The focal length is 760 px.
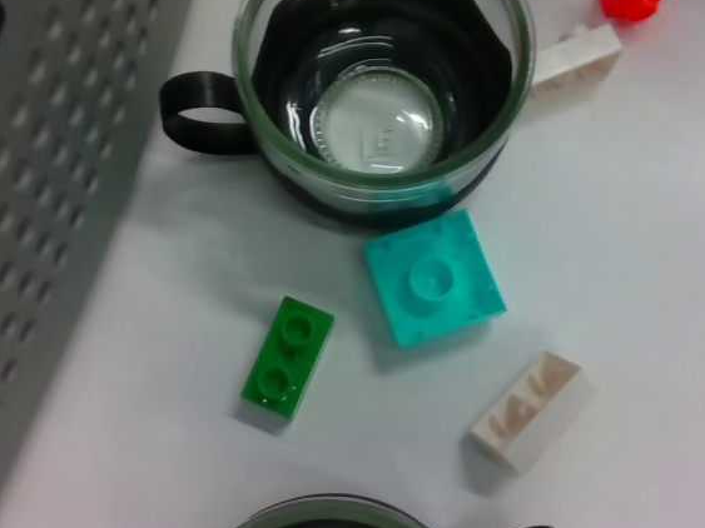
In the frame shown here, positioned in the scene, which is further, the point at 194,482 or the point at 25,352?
the point at 194,482

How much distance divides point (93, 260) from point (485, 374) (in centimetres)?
11.6

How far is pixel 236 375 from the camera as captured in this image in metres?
0.22

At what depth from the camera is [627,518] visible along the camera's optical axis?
8.36 inches

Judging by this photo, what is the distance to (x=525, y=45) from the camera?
20.5cm

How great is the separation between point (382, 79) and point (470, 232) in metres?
0.06

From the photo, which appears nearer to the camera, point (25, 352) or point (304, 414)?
point (25, 352)

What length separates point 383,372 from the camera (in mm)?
223

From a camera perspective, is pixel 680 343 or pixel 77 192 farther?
pixel 680 343

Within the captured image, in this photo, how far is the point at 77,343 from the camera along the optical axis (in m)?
0.23

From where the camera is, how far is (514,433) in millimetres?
202

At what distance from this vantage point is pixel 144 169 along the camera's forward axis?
240mm

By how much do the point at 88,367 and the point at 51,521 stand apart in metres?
0.04

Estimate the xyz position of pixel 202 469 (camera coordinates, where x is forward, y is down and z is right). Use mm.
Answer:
(218, 59, -43)

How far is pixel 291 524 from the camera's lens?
0.603 feet

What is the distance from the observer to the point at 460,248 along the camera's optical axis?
21.9cm

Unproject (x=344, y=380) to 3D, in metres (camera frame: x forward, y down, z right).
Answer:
(0.223, 0.034, -0.002)

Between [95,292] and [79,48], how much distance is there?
8.5cm

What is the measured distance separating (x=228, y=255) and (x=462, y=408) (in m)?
0.08

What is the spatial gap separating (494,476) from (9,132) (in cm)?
15.2

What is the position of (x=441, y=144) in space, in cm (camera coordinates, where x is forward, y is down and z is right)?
(22.8, -3.6, 2.6)
